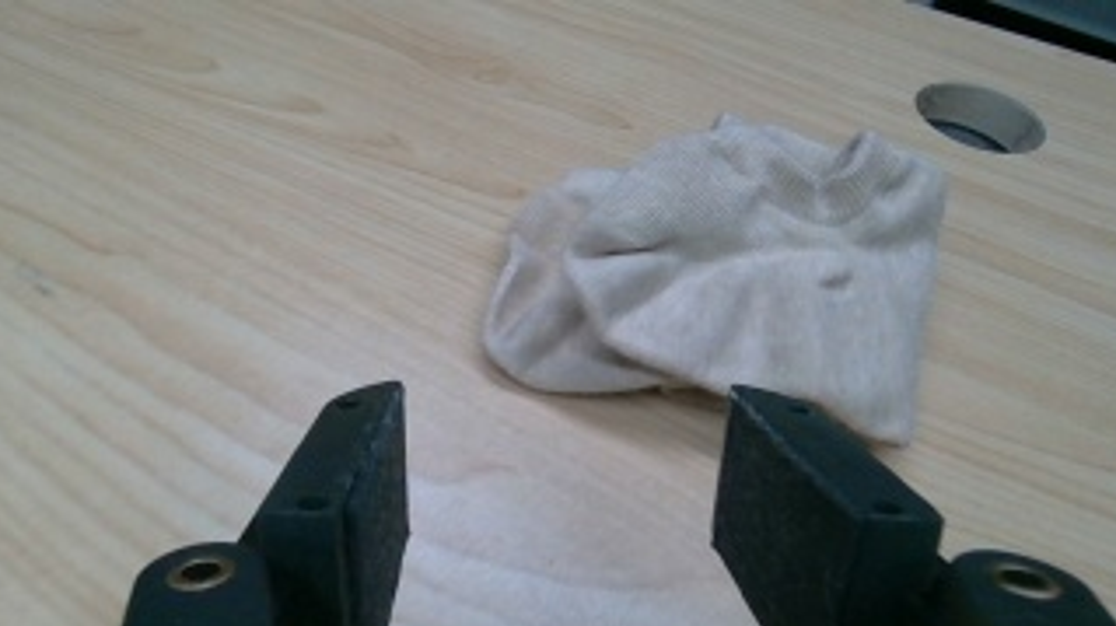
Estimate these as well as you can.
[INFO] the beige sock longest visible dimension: 0.114 metres.
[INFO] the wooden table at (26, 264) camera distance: 0.216 metres.
